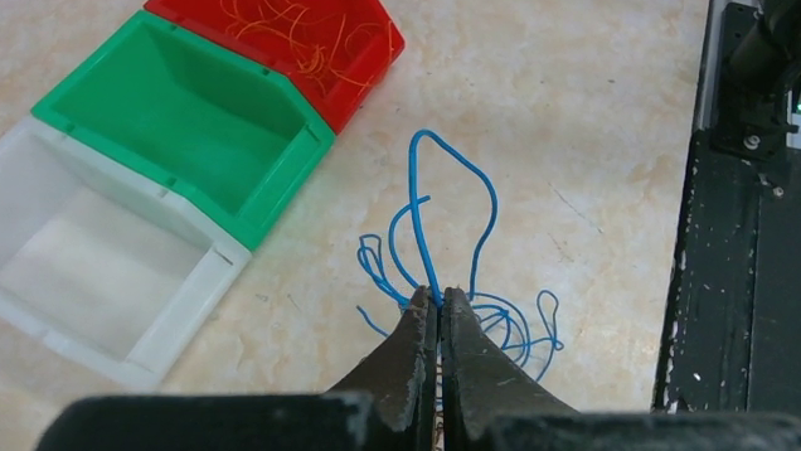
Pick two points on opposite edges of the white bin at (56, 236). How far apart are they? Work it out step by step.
True size ≈ 11.9 cm
Edge pixels: (22, 329), (121, 167)
Apparent size = √((121 - 22)² + (329 - 167)²) = 190 px
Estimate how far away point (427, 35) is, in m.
0.549
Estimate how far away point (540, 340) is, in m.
0.426
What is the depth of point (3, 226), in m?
0.399
